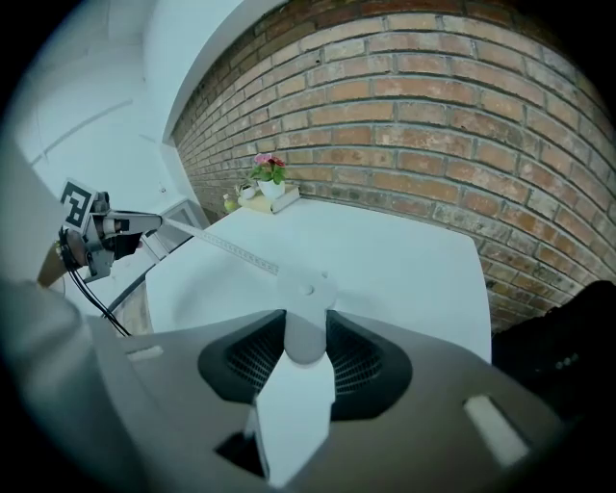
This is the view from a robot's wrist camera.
**Question:** I need to know if the white tape measure case near (306,330) is closer than 0.2 m to the camera. Reply YES or NO.
**Answer:** YES

**Question:** I need to know if the surface at (178,206) is closer than 0.4 m to the camera. Reply YES or NO.
**Answer:** NO

**Question:** I need to know if the surface at (422,261) is closer than 0.2 m to the camera. Reply YES or NO.
**Answer:** NO

